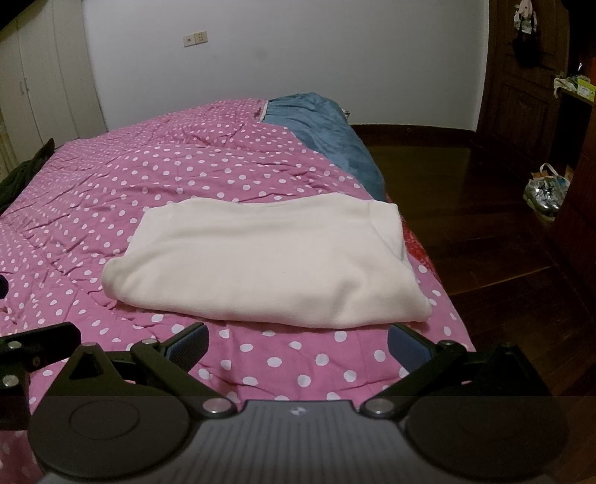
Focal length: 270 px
Question: depth of the point at 380,196
[mm] Return JSON.
Answer: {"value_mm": 502}

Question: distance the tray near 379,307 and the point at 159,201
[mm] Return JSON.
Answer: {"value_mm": null}

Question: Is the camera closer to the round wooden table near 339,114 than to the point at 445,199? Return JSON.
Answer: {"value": null}

Question: What's the depth to the point at 208,203 (mm)? Return JSON.
Answer: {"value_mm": 290}

Question: bed visible? Return JSON.
Answer: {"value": true}

Question: Does the photo show a folded cream garment? Return JSON.
Answer: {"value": true}

